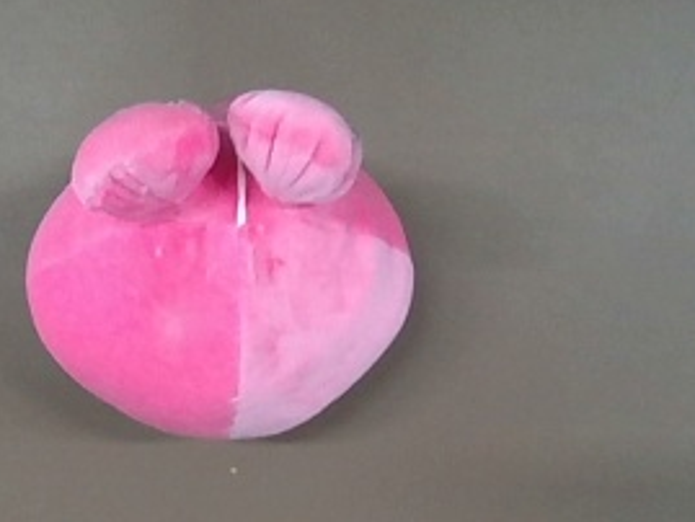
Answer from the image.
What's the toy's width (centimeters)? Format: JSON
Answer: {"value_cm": 18.2}
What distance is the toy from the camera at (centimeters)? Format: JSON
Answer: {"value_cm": 42.0}
